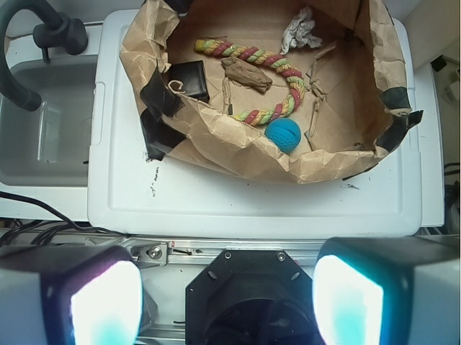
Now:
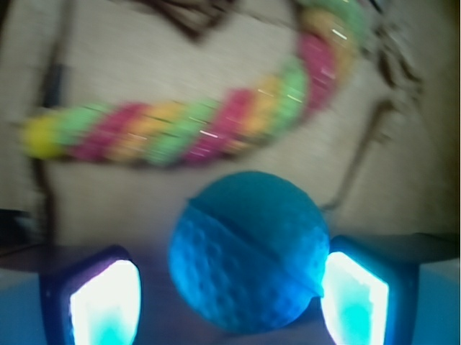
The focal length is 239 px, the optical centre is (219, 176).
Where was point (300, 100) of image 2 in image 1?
[294, 104]
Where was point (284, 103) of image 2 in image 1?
[289, 105]
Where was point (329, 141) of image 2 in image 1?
[303, 114]
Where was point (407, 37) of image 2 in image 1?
[319, 83]
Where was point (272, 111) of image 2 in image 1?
[287, 107]
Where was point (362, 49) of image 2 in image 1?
[307, 89]
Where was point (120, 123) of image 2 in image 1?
[254, 114]
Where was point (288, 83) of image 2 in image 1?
[290, 100]
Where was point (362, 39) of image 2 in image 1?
[306, 87]
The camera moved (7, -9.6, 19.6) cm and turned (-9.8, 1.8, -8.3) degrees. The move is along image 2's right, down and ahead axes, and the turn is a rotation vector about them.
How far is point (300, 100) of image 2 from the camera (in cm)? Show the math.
Same point in image 1: (294, 104)
Lens distortion: small
Without the rotation = (294, 104) rotated by (9.8, -1.8, 8.3) degrees = (304, 70)
Parallax in y = 70 - 100 = -30 px
Pixels from centre = 70 - 176 = -106 px
Depth = (focal length * move down - pixels from centre * move ahead) / parallax = (239 * (-9.6) - (-106) * 19.6) / (-30) = (-2294.4 - (-2077.6)) / (-30) = -216.8 / (-30) = 7.2 cm
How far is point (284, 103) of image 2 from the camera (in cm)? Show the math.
Same point in image 1: (289, 105)
Lens distortion: small
Without the rotation = (289, 105) rotated by (9.8, -1.8, 8.3) degrees = (298, 70)
Parallax in y = 70 - 103 = -33 px
Pixels from centre = 70 - 176 = -106 px
Depth = (focal length * move down - pixels from centre * move ahead) / parallax = (239 * (-9.6) - (-106) * 19.6) / (-33) = (-2294.4 - (-2077.6)) / (-33) = -216.8 / (-33) = 6.6 cm
